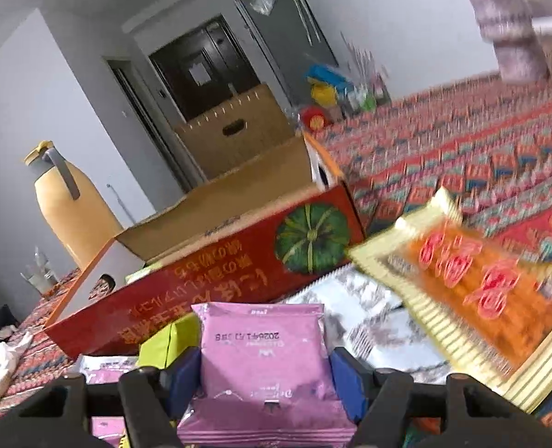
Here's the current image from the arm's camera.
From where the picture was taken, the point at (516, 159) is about 0.290 meters away.
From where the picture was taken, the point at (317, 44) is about 2.827 meters away.
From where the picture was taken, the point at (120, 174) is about 2.788 meters away.
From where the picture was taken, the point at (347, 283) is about 0.222 meters away.
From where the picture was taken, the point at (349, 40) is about 2.146 meters away.
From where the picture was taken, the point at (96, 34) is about 3.097 meters away.
